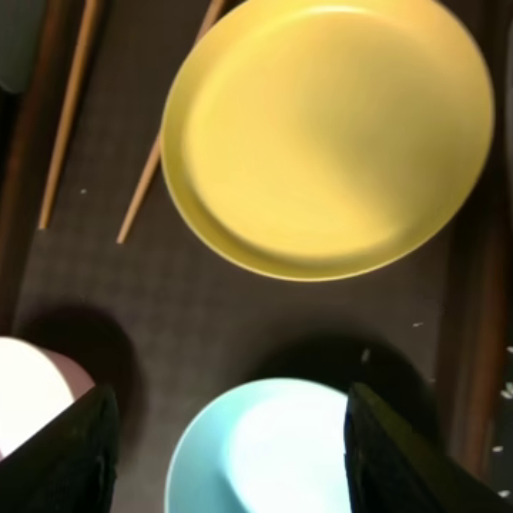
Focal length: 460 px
Question: Looking down the gripper's axis, how far ahead of the tips is the yellow plate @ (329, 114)? I need it in m. Tell me briefly.
Answer: About 0.212 m.

Question: I want to know how far the light blue bowl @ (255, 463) is from the camera. I need it in m. Tell me briefly.
Answer: Roughly 0.257 m from the viewpoint.

Question: With depth held fixed, what translation aligns the gripper with the yellow plate? I need it in m. Answer in a sentence.
Answer: Shift it 0.060 m to the right and 0.033 m up.

Question: In the wrist camera's image, what's the vertical gap between the light blue bowl and the gripper's pointing direction? I need it in m. Answer in a sentence.
Answer: I'd say 0.141 m down.

Question: I need to line up with the light blue bowl. How far sideways? I need it in m. Tell me briefly.
Answer: 0.016 m to the right or so.

